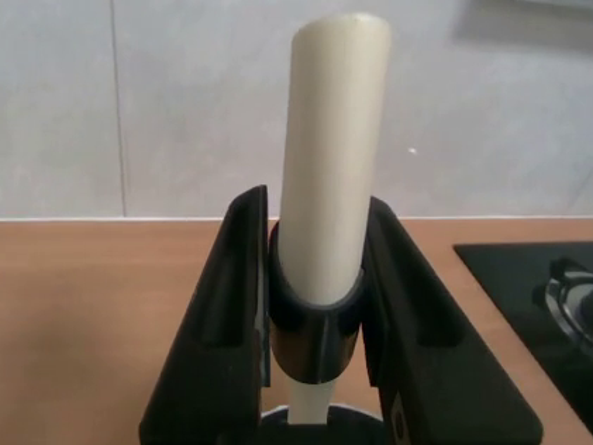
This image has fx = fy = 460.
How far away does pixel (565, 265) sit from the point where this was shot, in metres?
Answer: roughly 0.682m
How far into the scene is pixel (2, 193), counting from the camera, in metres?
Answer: roughly 0.580m
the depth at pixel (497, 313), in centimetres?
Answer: roughly 60.2cm
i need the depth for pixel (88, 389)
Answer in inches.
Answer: roughly 16.3in
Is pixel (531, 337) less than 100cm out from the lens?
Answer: yep
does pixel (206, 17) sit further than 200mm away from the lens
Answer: yep
